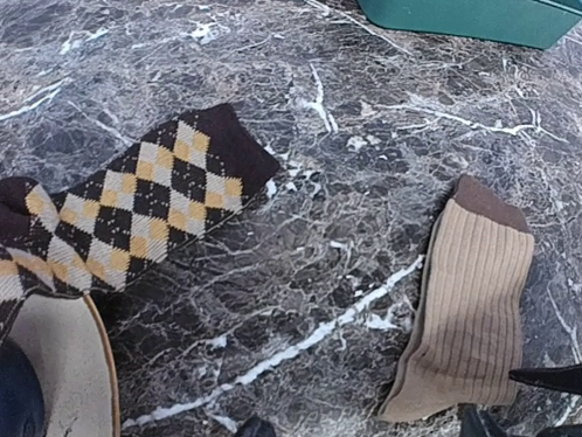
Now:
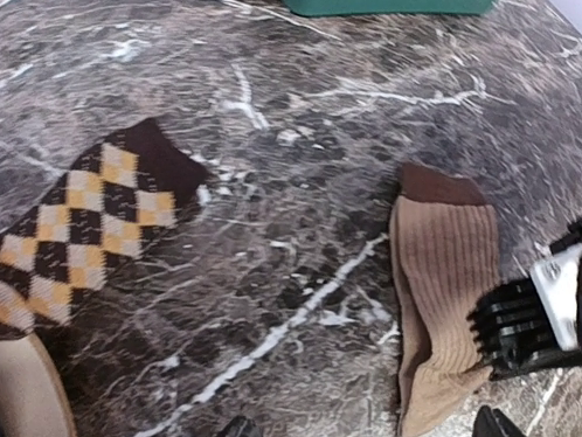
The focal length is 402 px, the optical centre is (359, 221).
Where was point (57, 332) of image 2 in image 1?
[110, 297]
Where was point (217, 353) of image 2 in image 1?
[266, 339]
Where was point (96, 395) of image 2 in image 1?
[139, 363]
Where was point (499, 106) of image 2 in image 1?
[552, 142]
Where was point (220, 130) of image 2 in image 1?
[292, 126]
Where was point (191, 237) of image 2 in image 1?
[254, 225]
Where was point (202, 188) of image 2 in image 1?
[271, 180]
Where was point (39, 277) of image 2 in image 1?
[98, 240]
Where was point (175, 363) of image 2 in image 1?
[223, 344]
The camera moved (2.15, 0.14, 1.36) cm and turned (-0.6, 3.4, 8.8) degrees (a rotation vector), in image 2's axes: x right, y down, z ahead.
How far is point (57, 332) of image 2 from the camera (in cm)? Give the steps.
Same point in image 1: (110, 297)
Lens distortion: too large to triangulate
Estimated depth ≈ 16.6 cm
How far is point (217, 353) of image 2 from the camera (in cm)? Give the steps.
Same point in image 1: (266, 339)
Lens distortion: too large to triangulate
Estimated depth ≈ 19.9 cm
